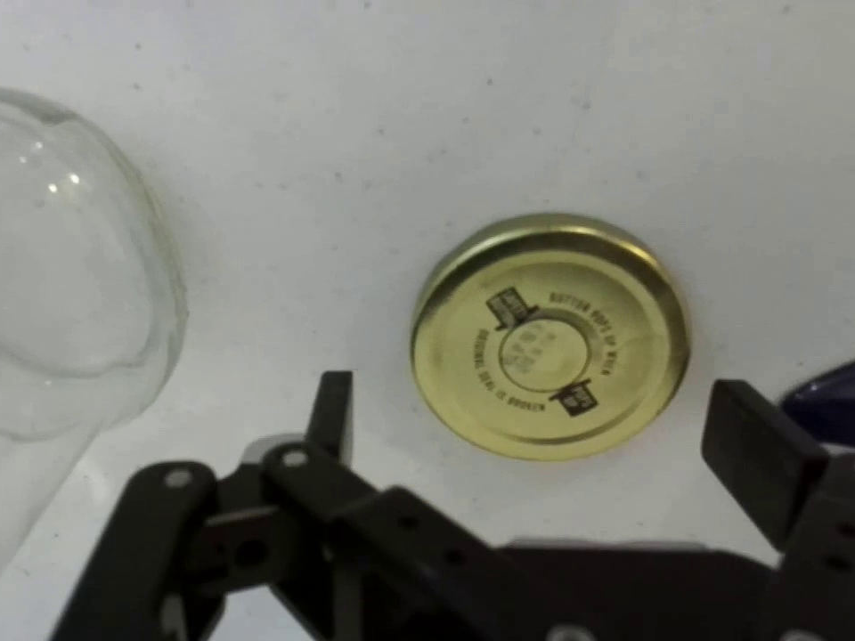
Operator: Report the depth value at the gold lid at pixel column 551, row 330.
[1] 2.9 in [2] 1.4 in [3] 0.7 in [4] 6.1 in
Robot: [4]
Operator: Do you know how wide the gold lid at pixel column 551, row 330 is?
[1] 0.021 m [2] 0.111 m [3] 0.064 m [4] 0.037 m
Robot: [3]
